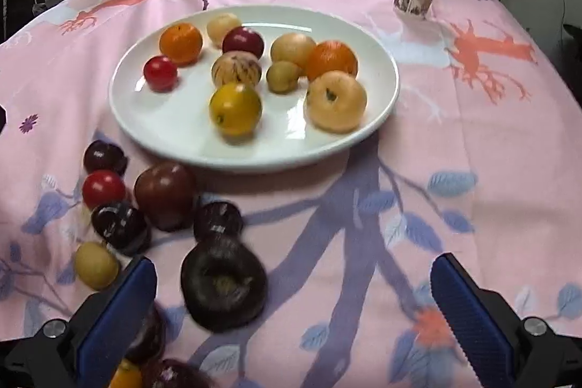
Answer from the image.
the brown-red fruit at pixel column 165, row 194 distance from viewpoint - 17.8 cm.
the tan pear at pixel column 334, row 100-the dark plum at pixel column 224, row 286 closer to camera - The dark plum.
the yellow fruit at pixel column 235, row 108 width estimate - 3.6 cm.
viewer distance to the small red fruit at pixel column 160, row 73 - 26.7 cm.
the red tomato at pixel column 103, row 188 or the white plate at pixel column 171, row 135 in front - The red tomato.
